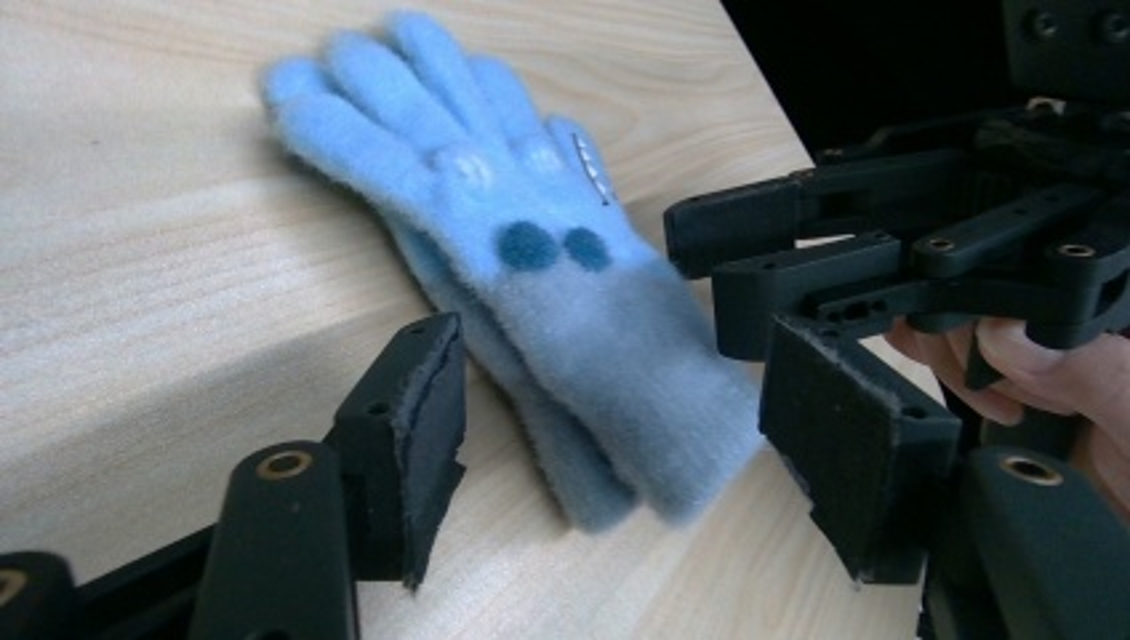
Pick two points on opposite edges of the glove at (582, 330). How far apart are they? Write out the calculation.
Real span ≈ 13.1 cm
Opposite edges: (355, 34), (710, 498)
Apparent span = √((710 - 355)² + (498 - 34)²) = 584 px
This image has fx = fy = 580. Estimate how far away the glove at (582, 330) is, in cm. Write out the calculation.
Depth = focal length × real span / apparent span = 580 × 13.1 / 584 = 13.0 cm
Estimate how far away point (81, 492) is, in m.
0.078
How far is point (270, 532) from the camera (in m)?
0.054
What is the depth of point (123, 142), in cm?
9.9
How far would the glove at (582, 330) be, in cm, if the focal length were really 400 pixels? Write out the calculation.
Depth = focal length × real span / apparent span = 400 × 13.1 / 584 = 9.0 cm
